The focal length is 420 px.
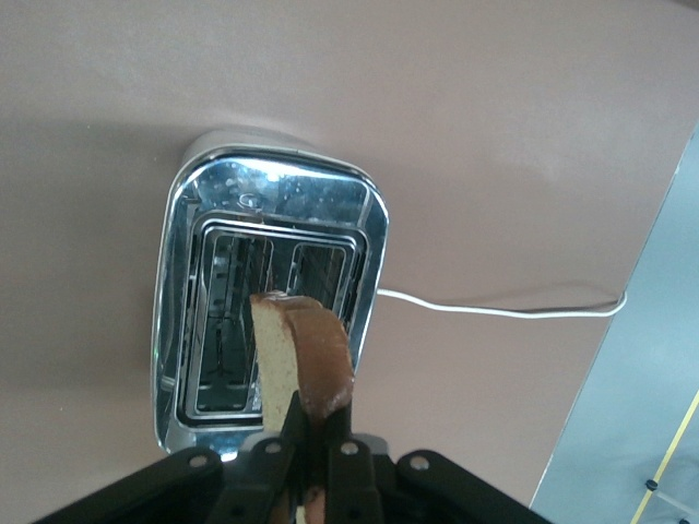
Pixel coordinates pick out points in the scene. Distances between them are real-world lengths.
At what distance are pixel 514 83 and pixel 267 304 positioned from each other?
451mm

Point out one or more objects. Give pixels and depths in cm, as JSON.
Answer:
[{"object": "toaster", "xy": [281, 253], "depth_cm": 28.8}, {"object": "bread", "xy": [300, 355], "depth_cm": 13.8}]

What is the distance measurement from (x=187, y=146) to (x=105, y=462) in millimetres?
386

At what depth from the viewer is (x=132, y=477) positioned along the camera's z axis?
10.4 cm

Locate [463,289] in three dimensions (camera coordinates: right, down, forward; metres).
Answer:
(0.152, 0.036, 0.578)

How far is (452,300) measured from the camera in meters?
0.579

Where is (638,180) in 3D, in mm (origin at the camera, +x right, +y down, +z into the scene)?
(417, -121, 610)

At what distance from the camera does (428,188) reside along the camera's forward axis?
1.671 ft

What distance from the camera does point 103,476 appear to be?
505mm

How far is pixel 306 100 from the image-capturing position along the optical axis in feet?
1.416

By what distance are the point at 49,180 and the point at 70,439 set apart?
29.4cm

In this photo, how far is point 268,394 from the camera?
0.636 ft

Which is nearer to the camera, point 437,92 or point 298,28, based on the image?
point 298,28

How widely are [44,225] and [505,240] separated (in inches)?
20.80

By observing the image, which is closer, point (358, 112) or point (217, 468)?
point (217, 468)

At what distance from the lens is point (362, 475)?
0.104m

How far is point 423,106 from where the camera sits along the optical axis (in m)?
0.472

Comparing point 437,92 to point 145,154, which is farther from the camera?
point 437,92
